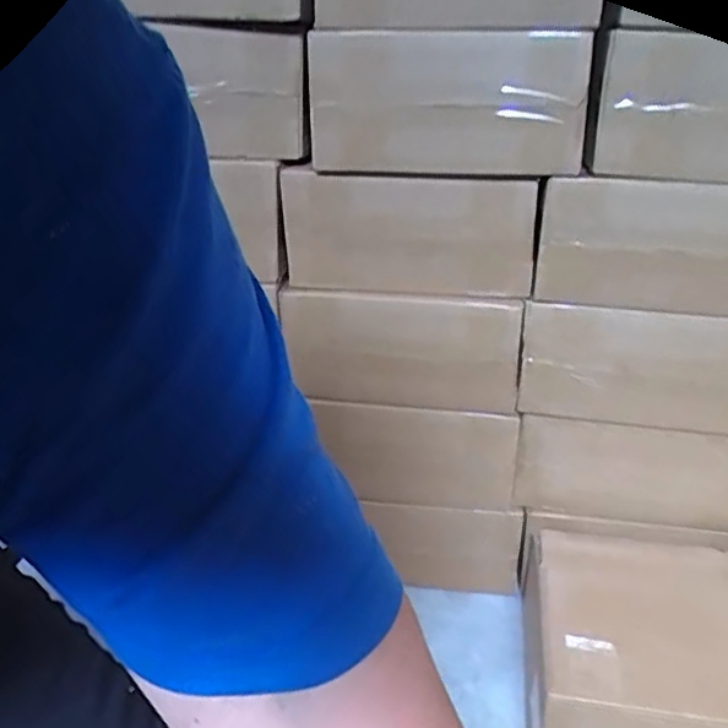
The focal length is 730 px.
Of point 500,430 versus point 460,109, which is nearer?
point 460,109

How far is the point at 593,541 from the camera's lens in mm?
811

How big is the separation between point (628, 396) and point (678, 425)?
61 millimetres

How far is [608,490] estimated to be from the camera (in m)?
0.820

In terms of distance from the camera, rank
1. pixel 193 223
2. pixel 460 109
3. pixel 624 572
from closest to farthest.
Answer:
1. pixel 193 223
2. pixel 460 109
3. pixel 624 572

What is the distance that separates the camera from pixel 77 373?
20.0 cm

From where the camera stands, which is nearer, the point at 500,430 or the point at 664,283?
the point at 664,283

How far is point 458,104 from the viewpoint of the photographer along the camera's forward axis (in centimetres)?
67.4

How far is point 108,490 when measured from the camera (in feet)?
0.689

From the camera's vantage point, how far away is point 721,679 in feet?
2.107

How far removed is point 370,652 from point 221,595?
51 mm

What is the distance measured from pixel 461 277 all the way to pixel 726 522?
397 millimetres

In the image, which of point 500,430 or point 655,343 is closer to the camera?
point 655,343

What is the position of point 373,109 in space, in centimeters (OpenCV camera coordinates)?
(0.9, -25.0, 72.0)

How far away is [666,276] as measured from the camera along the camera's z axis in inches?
27.01

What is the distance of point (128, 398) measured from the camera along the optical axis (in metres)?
0.208

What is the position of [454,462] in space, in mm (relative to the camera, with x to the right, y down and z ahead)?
(101, 110, 817)

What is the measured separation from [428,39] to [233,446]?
544 mm

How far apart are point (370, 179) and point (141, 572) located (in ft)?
1.933

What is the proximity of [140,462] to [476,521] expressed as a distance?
0.692 meters

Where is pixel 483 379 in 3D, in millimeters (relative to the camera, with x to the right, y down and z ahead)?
(127, 16, 778)

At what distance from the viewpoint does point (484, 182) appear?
69.9 centimetres

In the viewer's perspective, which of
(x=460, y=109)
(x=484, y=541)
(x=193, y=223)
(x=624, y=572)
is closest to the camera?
(x=193, y=223)
